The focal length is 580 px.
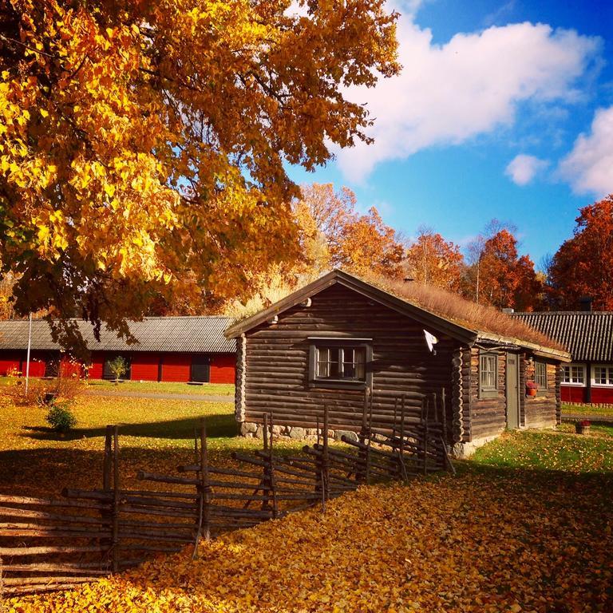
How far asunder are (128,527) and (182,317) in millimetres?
38112

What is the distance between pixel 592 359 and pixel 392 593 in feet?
86.8

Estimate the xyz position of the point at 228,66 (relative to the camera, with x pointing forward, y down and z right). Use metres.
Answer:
(8.98, -3.70, -1.20)

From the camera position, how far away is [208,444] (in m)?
17.5

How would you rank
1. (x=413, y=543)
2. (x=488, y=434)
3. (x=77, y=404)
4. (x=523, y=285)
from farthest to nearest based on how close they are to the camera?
(x=523, y=285) → (x=77, y=404) → (x=488, y=434) → (x=413, y=543)

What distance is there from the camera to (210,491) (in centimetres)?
808

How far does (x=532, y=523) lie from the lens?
9.59 meters

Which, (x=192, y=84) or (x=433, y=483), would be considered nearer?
(x=192, y=84)

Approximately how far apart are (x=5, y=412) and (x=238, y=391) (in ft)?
40.6

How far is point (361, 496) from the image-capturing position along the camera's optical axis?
11.0 m

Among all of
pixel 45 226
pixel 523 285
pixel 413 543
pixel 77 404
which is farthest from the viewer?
pixel 523 285

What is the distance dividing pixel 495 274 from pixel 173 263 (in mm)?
47858

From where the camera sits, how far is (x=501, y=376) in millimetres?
18625

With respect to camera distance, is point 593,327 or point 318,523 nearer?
point 318,523

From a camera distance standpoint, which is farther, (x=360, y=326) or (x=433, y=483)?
(x=360, y=326)

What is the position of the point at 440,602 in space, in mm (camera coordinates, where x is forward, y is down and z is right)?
(6621, 3366, 1531)

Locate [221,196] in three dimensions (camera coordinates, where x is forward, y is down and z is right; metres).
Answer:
(8.34, -1.57, -1.22)

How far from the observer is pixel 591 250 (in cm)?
4431

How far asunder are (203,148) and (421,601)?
6802 millimetres

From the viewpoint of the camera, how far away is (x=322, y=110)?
949 centimetres

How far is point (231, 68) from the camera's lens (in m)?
8.95

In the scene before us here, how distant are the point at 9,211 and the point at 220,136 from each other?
423cm

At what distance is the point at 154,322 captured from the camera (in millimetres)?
45125
